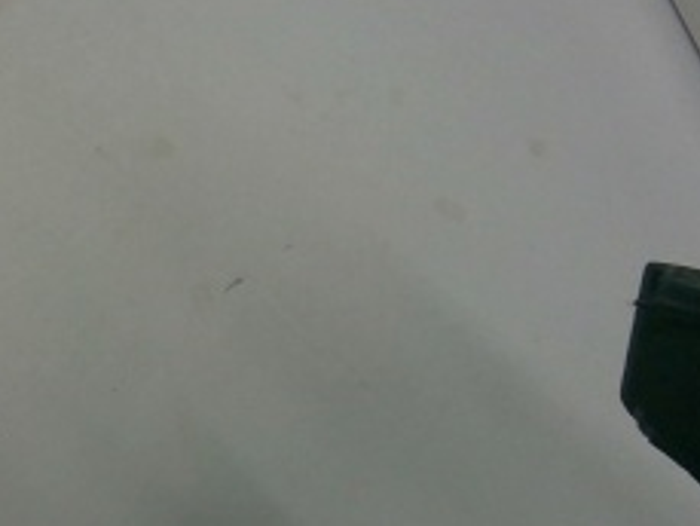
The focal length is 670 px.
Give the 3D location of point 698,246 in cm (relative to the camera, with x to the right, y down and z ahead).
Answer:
(10.4, -0.5, 22.1)

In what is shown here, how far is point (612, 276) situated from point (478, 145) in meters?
0.056

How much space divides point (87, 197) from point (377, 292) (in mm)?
86

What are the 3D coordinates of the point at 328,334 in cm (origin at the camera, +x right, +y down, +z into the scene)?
(-0.6, 1.9, 17.7)

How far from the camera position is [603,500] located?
173mm

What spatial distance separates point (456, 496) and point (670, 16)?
213 millimetres

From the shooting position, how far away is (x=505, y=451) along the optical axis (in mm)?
173

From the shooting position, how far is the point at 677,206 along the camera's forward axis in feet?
0.747

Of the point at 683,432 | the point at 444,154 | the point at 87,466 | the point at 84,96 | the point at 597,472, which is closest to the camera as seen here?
the point at 683,432

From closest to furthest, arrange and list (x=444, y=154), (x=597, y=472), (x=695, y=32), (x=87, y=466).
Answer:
(x=87, y=466) → (x=597, y=472) → (x=444, y=154) → (x=695, y=32)

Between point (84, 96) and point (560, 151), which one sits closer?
point (84, 96)

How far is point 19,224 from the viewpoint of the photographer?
17.1 cm

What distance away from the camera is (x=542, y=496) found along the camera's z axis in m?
0.170

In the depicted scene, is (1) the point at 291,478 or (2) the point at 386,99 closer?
(1) the point at 291,478

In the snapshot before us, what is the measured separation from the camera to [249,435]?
0.523 feet

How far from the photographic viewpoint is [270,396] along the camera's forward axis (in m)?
0.165

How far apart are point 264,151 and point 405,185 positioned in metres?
0.044

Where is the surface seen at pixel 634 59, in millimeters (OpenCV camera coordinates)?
(102, -75, 260)

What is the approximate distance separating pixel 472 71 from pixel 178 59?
10.2 centimetres

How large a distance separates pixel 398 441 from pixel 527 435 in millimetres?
33

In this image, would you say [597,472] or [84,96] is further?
[84,96]

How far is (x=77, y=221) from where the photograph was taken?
17.6cm

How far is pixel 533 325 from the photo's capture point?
19.3 centimetres
